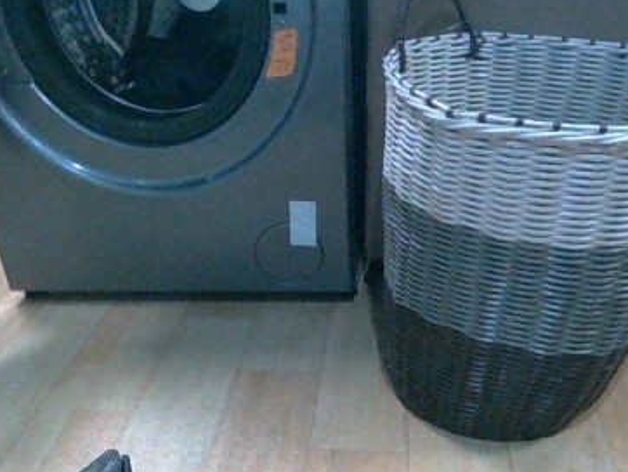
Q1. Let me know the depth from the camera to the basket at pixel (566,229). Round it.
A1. 70 cm

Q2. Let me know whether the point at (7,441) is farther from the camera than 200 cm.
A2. nope

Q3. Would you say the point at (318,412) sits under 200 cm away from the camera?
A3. yep

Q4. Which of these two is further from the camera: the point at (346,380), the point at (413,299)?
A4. the point at (346,380)

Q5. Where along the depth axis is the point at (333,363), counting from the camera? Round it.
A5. 102 cm

